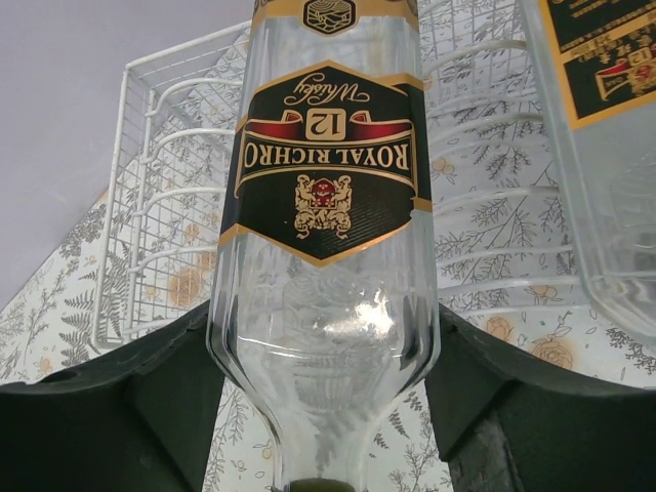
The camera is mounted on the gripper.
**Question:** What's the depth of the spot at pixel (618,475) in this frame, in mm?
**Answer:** 48 mm

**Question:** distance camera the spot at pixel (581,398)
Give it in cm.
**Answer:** 4.9 cm

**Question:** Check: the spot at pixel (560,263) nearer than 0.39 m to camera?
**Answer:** yes

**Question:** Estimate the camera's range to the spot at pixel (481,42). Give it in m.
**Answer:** 0.365 m

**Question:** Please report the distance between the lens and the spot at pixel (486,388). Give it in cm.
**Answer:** 7.8 cm

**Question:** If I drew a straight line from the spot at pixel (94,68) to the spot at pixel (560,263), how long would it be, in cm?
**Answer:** 45.5 cm

